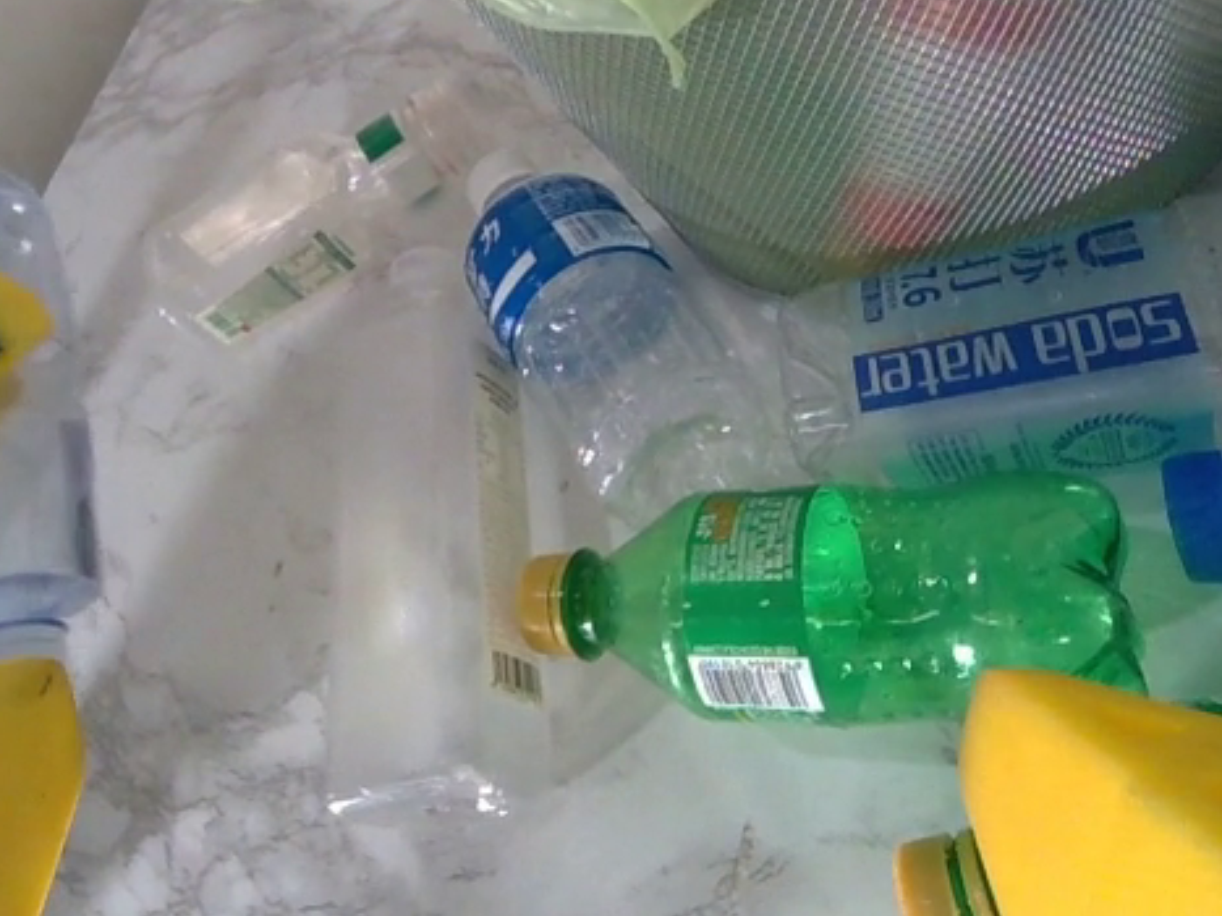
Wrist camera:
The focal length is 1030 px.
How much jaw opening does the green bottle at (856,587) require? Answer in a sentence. I'd estimate 0.057 m.
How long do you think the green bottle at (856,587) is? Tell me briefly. close to 0.153 m
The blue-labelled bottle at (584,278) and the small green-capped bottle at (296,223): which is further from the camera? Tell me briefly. Farther: the small green-capped bottle
